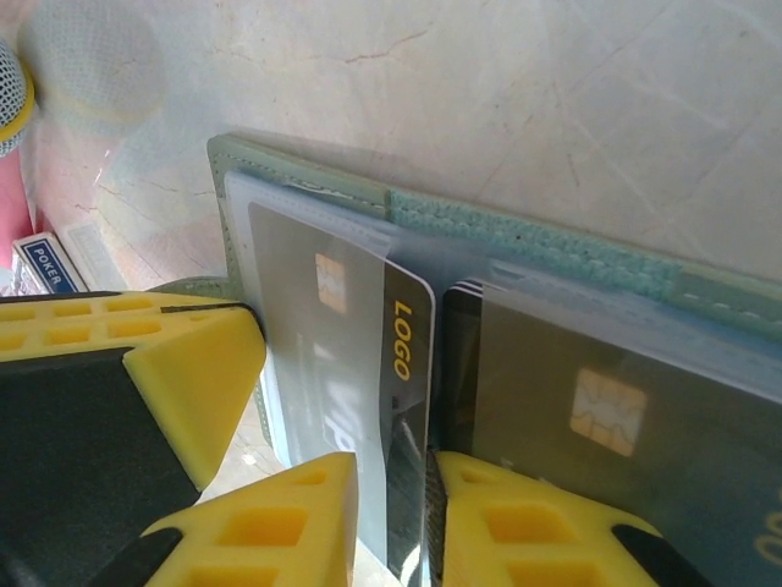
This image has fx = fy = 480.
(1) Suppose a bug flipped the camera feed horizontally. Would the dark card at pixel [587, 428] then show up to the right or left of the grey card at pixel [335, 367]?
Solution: Left.
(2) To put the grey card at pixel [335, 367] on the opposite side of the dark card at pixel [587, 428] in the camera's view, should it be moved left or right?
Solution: Right.
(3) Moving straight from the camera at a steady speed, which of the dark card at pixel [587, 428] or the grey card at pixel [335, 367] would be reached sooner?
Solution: The dark card.
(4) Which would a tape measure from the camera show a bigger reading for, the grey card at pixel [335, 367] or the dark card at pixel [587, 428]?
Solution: The grey card.
